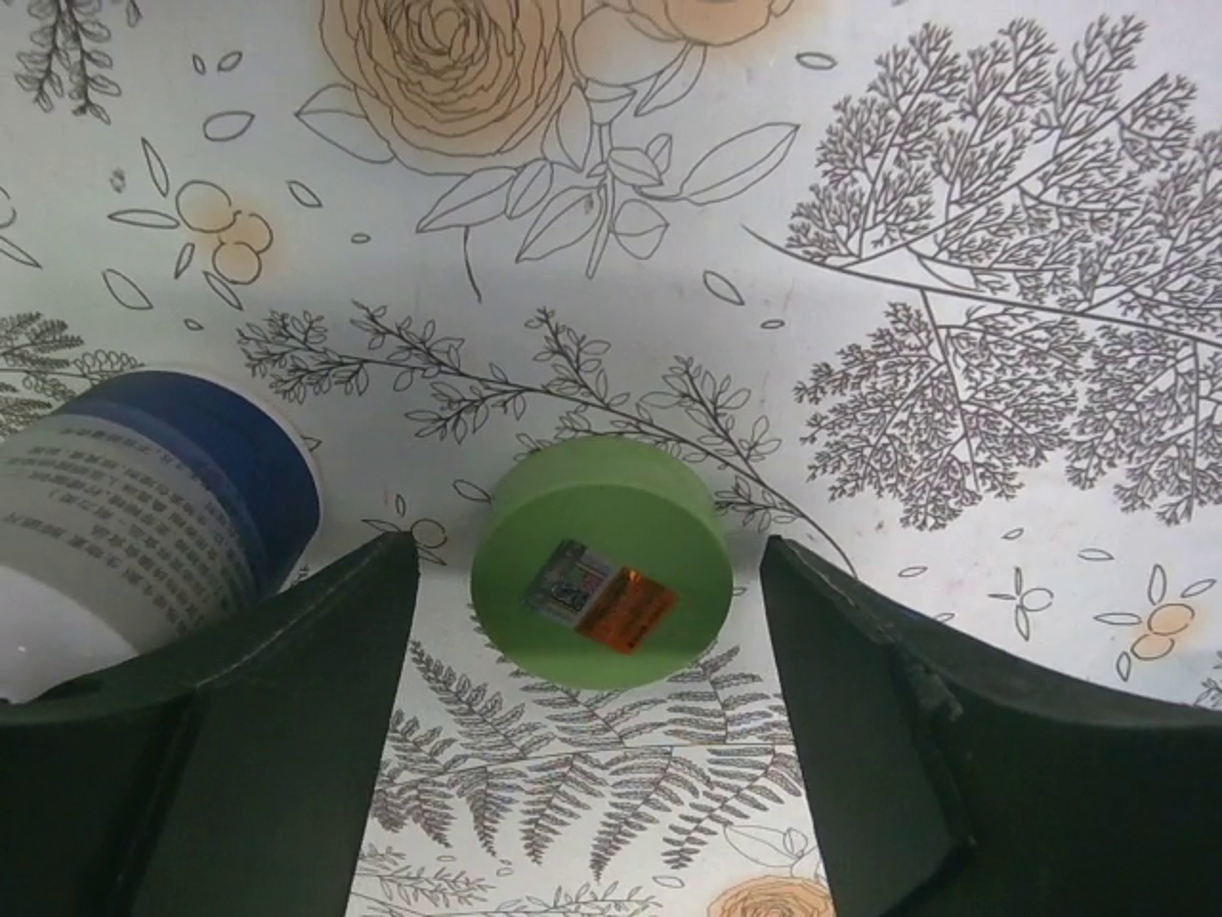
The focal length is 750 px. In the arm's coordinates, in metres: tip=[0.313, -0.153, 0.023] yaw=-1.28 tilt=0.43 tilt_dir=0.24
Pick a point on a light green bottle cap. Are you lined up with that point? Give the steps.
Light green bottle cap: at (602, 558)
Going straight down, the gripper lands at: (589, 555)
Gap right in the image ≈ 0.003 m
Gap up in the image ≈ 0.007 m
Image right, in the arm's axes = (cos(yaw), sin(yaw)) = (cos(-1.28), sin(-1.28)) = (0.287, -0.958)
Image up, in the arm's axes = (-sin(yaw), cos(yaw)) = (0.958, 0.287)
Move = gap right * image right + gap up * image up = 0.003 * (0.287, -0.958) + 0.007 * (0.958, 0.287) = (0.008, -0.001) m
Target = tip + move = (0.313, -0.153) + (0.008, -0.001) = (0.321, -0.154) m
Length of the move = sqrt(0.008^2 + (-0.001)^2) = 0.008 m
Lined up (within 0.02 m)? 0.008 < 0.02, so yes
